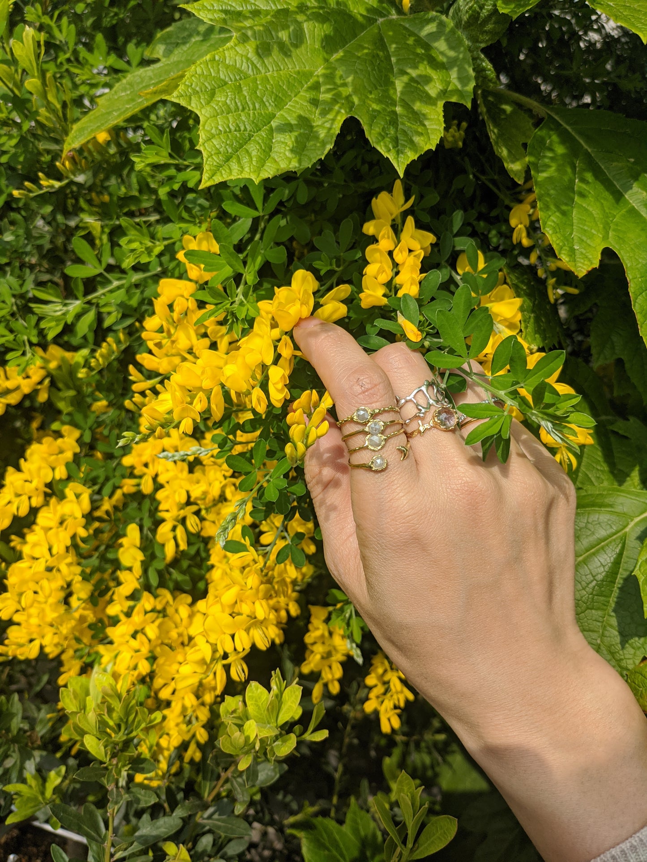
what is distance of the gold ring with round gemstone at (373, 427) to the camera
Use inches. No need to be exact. roughly 8 inches
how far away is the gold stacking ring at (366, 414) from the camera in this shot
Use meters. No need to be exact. roughly 0.21 meters
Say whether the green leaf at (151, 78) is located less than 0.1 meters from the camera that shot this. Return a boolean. false
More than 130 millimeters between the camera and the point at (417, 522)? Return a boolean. true
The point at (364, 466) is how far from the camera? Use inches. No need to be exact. roughly 8 inches
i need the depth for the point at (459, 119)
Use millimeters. roughly 261 millimeters
